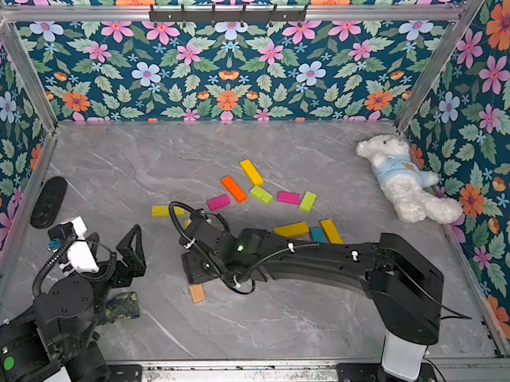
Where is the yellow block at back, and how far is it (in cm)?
(250, 170), 109.3 cm
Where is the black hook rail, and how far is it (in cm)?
(275, 15), 93.3 cm
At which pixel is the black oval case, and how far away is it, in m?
(50, 199), 1.008 m
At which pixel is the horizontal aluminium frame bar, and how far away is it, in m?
(6, 13), 0.947 m
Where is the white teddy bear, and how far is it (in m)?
(394, 165), 0.992 m
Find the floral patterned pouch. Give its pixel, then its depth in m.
(129, 306), 0.834 m
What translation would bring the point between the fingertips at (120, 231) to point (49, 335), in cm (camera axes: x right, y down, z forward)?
-4.3, 9.5, -19.9
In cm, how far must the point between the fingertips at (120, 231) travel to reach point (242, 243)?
22.8
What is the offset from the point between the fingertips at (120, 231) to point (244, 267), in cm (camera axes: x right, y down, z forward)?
22.1, 4.1, -8.4
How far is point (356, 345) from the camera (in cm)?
80.1
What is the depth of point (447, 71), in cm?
104.9
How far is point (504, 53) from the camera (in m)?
0.849
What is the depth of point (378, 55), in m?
1.068
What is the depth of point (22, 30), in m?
1.000
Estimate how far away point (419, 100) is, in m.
1.159
